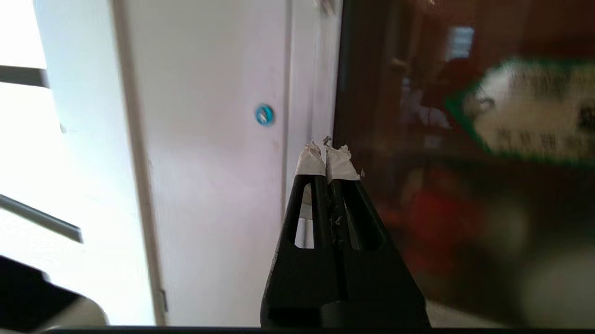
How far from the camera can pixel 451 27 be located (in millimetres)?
356

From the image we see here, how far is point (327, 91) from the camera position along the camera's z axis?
441 millimetres

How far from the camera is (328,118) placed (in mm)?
447

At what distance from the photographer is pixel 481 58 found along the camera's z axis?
35.1 cm

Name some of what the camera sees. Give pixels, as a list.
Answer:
- glass door (446, 194)

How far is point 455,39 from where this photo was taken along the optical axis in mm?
358
